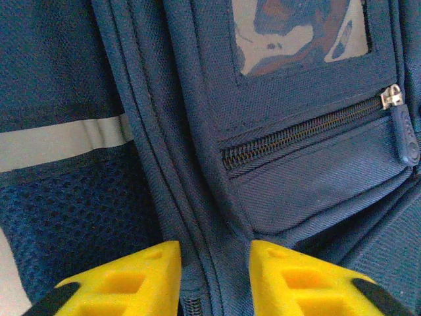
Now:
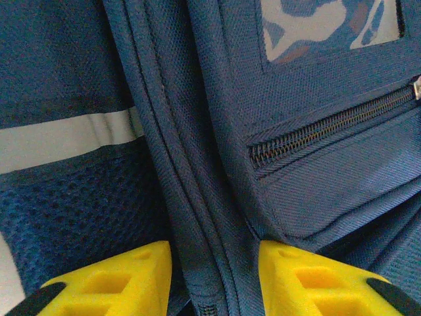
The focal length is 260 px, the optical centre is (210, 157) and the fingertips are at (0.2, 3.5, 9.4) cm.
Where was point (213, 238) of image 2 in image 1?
[196, 234]
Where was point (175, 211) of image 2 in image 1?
[162, 209]
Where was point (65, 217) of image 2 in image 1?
[59, 213]
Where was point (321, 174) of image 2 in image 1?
[293, 176]
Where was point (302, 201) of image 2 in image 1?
[274, 200]
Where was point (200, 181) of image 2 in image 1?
[184, 180]
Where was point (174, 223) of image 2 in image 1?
[161, 220]
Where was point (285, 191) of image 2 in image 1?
[256, 191]
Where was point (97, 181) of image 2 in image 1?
[89, 180]
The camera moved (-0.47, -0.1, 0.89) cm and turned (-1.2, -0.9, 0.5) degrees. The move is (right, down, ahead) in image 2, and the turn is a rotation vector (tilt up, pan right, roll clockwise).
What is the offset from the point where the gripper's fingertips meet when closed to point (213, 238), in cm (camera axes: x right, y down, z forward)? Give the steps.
Match in image 1: (196, 234)
Lens distortion: small
With the camera's turn undone = (196, 234) rotated by (1.2, 0.9, -0.5) degrees = (201, 228)
Parallax in x = 201 − 213 = -12 px
Pixels from centre = 201 − 210 = -9 px
Depth = (focal length × move right − pixels from centre × move ahead) / parallax = (260 × (-0.47) − (-9) × 0.89) / (-12) = (-122.2 − (-8.01)) / (-12) = -114.19 / (-12) = 9.5 cm
Right of the camera = (x − centre x) × depth / focal length = (213 − 210) × 9.5 / 260 = 0.1 cm
Down from the camera = (y − centre y) × depth / focal length = (238 − 157) × 9.5 / 260 = 3.0 cm
Offset = (right, down, depth) − fingertips = (0.1, 3.0, 9.5) − (0.2, 3.5, 9.4) = (-0.1, -0.5, 0.1) cm
Is that point where the fingertips would close? yes
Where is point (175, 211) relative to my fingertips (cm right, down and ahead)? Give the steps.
Match in image 1: (162, 209)
Lens distortion: small
With the camera's turn undone = (162, 209) rotated by (1.2, 0.9, -0.5) degrees = (167, 204)
Parallax in x = 167 − 175 = -8 px, too small to triangulate
Depth ≈ 8.3 cm
Right of the camera = (x − centre x) × depth / focal length = (175 − 210) × 8.3 / 260 = -1.1 cm
Down from the camera = (y − centre y) × depth / focal length = (211 − 157) × 8.3 / 260 = 1.7 cm
Offset = (right, down, depth) − fingertips = (-1.1, 1.7, 8.3) − (0.2, 3.5, 9.4) = (-1.3, -1.8, -1.1) cm
Is that point where the fingertips would close? no
